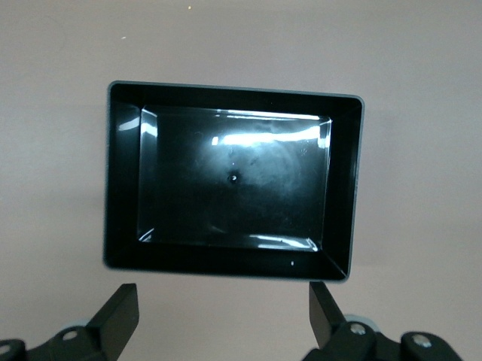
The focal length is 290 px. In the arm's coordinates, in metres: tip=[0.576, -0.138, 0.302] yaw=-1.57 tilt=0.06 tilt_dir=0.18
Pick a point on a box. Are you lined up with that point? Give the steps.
Box: pixel (234, 89)
Going straight down, the gripper lands at: (236, 207)
Gap right in the image ≈ 0.003 m
Gap up in the image ≈ 0.160 m
Image right, in the arm's axes = (cos(yaw), sin(yaw)) = (cos(-1.57), sin(-1.57)) = (0.001, -1.000)
Image up, in the arm's axes = (-sin(yaw), cos(yaw)) = (1.000, 0.001)
Move = gap right × image right + gap up × image up = 0.003 × (0.001, -1.000) + 0.160 × (1.000, 0.001) = (0.160, -0.003) m
Target = tip + move = (0.576, -0.138) + (0.160, -0.003) = (0.736, -0.141) m
Length of the move = √(0.160² + (-0.003)²) = 0.160 m
Lined up (within 0.02 m)? 0.160 ≥ 0.02, so no
